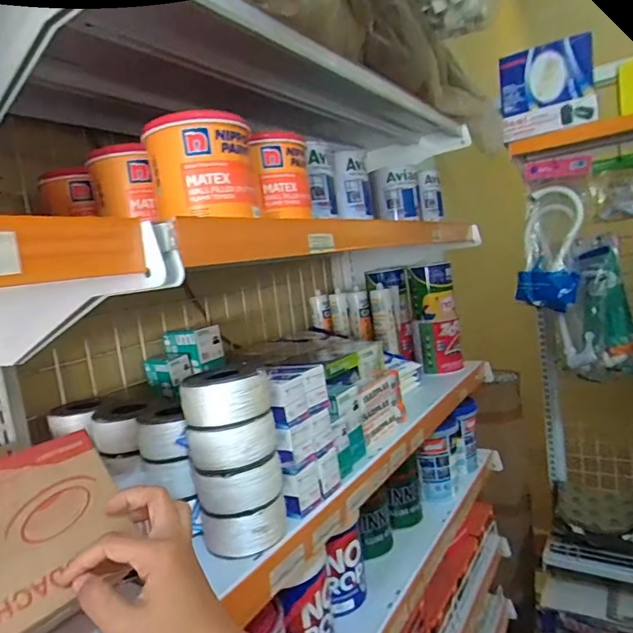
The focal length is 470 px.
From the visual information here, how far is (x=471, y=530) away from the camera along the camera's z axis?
1.150m

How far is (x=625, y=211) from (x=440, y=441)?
1.561 m

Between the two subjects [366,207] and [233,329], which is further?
[233,329]

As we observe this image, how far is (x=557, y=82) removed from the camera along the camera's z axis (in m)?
1.475

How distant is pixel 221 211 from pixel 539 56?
1499mm

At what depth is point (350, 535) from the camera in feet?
2.260

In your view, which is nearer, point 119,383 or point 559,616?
point 119,383

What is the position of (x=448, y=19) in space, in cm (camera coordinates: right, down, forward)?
(23.1, -52.2, 82.9)

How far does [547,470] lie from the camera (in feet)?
6.591

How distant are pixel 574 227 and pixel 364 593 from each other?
155.4 centimetres

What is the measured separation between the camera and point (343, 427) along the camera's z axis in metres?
0.619

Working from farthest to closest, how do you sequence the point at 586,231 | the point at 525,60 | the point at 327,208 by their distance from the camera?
the point at 586,231
the point at 525,60
the point at 327,208

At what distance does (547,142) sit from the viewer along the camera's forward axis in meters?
1.625

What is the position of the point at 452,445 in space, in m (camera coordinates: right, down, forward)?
(0.287, 0.273, 0.998)

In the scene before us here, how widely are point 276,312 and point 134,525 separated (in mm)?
768

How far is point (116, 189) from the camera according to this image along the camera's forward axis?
1.753ft

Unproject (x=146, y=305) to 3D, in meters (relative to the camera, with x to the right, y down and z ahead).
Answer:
(-0.286, -0.018, 0.796)

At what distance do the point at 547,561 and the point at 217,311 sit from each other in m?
1.528

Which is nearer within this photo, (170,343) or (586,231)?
(170,343)

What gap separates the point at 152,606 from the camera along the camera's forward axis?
0.297m

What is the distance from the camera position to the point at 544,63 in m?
1.492

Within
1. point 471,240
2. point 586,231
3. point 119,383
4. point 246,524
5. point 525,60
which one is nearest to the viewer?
point 246,524

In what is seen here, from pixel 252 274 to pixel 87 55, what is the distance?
1.615ft
